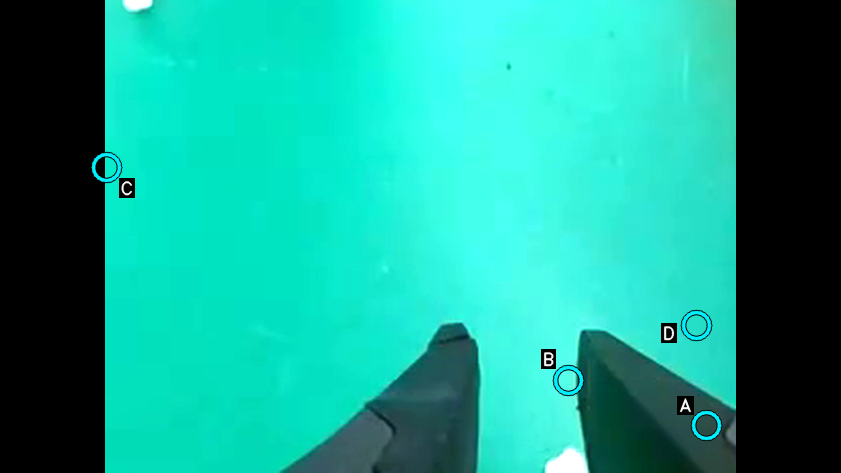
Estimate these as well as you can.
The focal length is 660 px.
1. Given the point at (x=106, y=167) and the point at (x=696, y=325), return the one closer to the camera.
the point at (x=696, y=325)
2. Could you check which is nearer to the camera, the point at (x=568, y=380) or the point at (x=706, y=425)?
the point at (x=706, y=425)
